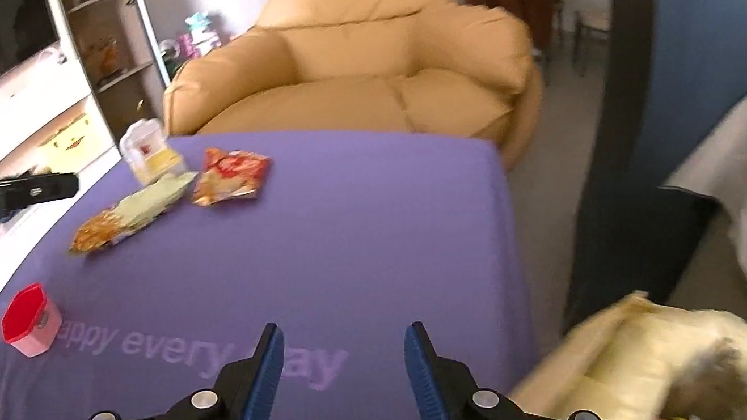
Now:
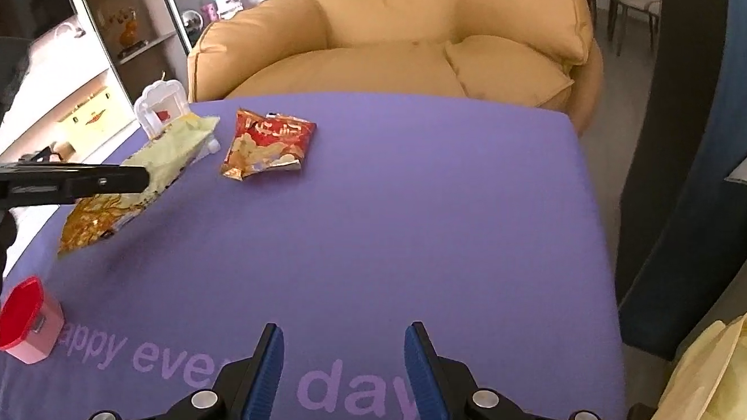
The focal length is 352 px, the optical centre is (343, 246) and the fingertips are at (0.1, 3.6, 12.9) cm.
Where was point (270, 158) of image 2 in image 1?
[232, 189]
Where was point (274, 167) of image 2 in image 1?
[235, 196]
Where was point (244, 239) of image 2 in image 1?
[211, 252]
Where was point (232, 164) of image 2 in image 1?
[202, 193]
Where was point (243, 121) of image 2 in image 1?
[211, 157]
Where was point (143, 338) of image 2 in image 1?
[131, 329]
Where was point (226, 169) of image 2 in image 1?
[196, 198]
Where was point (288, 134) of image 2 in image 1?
[248, 168]
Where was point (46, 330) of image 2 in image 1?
[49, 325]
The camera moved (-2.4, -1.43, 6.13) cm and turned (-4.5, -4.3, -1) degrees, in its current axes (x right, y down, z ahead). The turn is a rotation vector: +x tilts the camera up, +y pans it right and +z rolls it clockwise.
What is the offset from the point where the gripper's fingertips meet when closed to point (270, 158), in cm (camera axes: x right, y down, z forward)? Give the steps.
Same point in image 1: (232, 189)
Lens distortion: too large to triangulate
Depth ≈ 26.1 cm
Right of the camera ≈ -5.6 cm
Down from the camera ≈ -6.7 cm
Offset = (right, down, depth) − fingertips = (-5.6, -6.7, 26.1) − (0.1, 3.6, 12.9) = (-5.7, -10.3, 13.2) cm
Would closing now pinch that exact spot? no
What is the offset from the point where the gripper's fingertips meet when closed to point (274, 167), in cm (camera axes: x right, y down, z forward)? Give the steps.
Same point in image 1: (235, 196)
Lens distortion: too large to triangulate
Depth ≈ 25.2 cm
Right of the camera ≈ -5.1 cm
Down from the camera ≈ -5.8 cm
Offset = (right, down, depth) − fingertips = (-5.1, -5.8, 25.2) − (0.1, 3.6, 12.9) = (-5.2, -9.4, 12.3) cm
Would closing now pinch that exact spot? no
